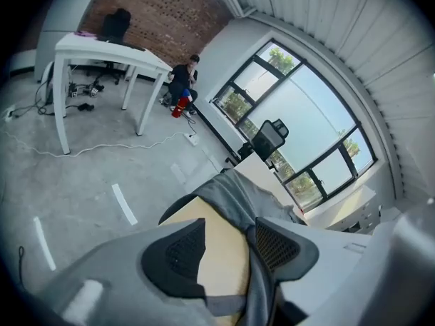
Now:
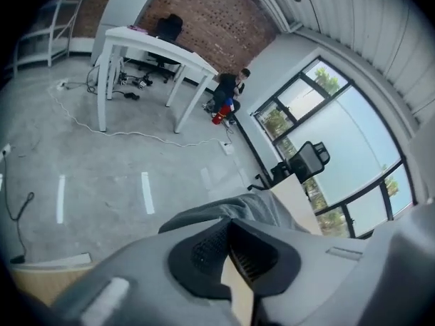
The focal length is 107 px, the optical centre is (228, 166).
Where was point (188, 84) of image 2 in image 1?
[140, 80]
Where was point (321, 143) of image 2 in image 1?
[278, 119]
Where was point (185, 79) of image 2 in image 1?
[137, 76]
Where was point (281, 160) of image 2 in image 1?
[245, 140]
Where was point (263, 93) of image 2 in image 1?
[219, 79]
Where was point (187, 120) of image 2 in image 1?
[148, 120]
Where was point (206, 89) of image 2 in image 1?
[162, 85]
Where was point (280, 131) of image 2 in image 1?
[241, 113]
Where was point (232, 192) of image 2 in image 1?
[207, 179]
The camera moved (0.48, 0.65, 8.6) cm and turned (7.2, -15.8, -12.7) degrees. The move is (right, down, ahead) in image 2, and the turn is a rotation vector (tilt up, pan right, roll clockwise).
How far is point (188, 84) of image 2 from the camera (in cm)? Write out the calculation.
Same point in image 1: (140, 80)
Lens distortion: too large to triangulate
Depth by eye ≈ 200.1 cm
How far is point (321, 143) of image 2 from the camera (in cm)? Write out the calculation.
Same point in image 1: (278, 119)
Lens distortion: too large to triangulate
Depth by eye ≈ 115.8 cm
